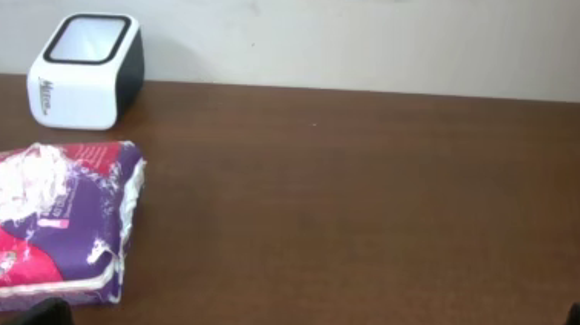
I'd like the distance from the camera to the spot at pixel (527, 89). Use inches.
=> About 24.2 in from the camera.
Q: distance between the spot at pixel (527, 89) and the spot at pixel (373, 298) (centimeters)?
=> 42.0 cm
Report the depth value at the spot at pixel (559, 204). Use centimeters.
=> Depth: 42.3 cm.
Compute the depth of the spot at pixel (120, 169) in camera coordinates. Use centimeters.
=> The depth is 34.7 cm.
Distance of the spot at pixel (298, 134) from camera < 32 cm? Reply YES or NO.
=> NO
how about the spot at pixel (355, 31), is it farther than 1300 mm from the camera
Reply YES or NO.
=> NO
